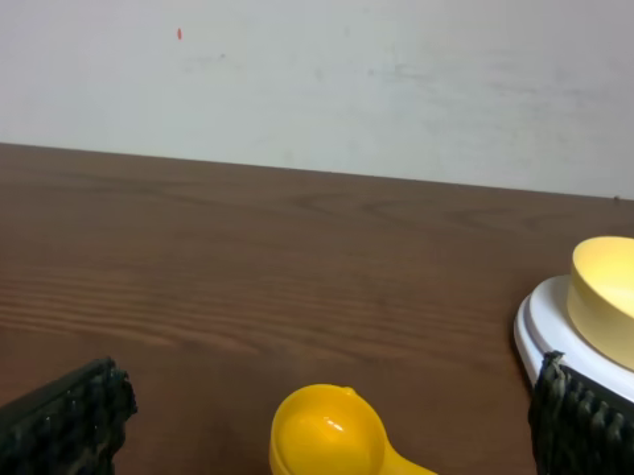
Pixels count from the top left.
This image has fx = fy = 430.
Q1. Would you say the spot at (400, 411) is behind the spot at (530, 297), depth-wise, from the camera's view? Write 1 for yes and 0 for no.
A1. 0

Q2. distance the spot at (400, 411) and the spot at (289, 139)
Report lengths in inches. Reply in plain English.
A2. Close to 16.2 inches.

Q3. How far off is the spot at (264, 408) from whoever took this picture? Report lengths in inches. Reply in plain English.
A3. Maybe 10.9 inches.

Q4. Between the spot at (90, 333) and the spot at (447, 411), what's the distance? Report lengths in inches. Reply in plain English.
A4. I'd say 10.3 inches.

